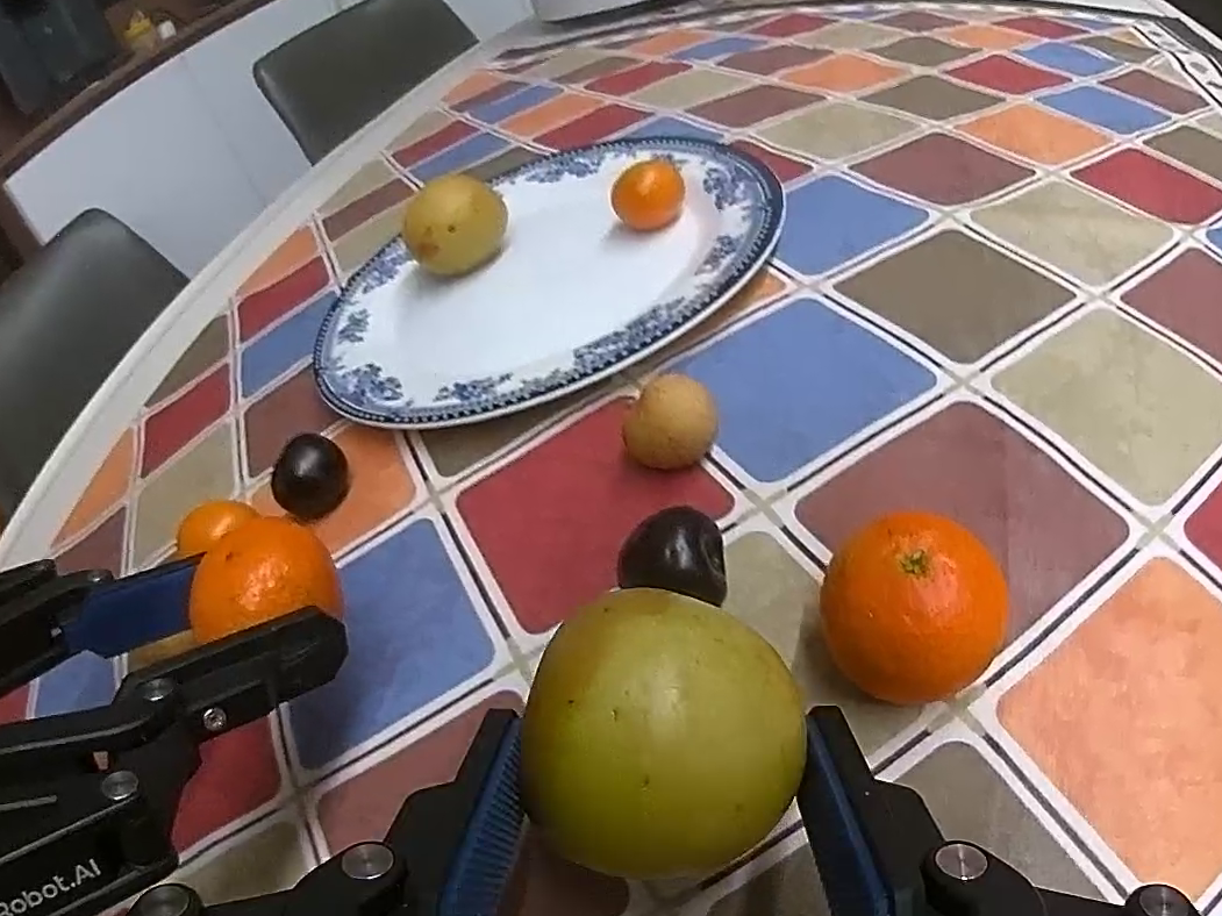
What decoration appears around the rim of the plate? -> The rim bears a blue floral pattern on a white background.
will need to grip the big green-yellow fruit at (x=664, y=731), how wide is it
Answer in cm. Tell me briefly. -> Something like 4.2 centimetres.
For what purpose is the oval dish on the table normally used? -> It is normally used for serving or holding food.
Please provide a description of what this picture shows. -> Two robotic grippers each hold a piece of fruit above a table with a colourful diamond-patterned covering, where other fruits lie around and on an oval plate.
